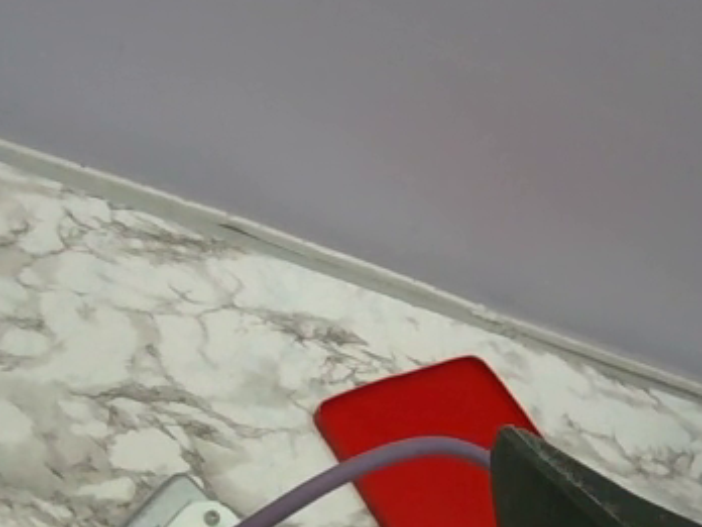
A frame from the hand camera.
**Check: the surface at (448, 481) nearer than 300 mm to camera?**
no

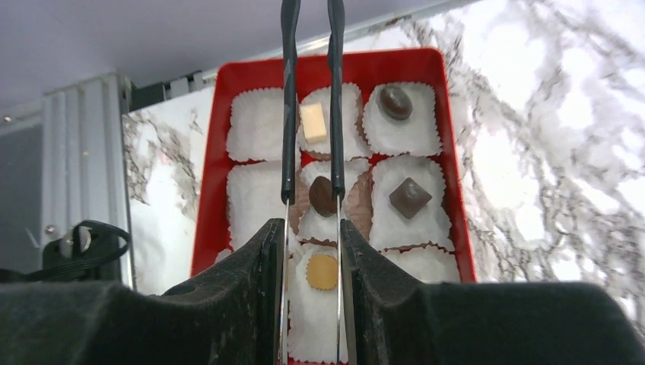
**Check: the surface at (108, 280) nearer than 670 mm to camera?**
yes

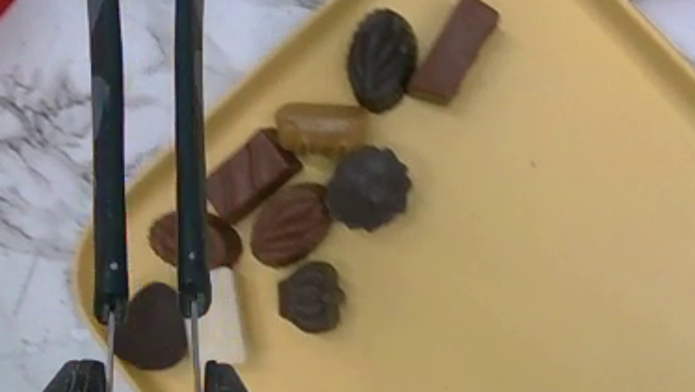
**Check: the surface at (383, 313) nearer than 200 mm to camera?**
no

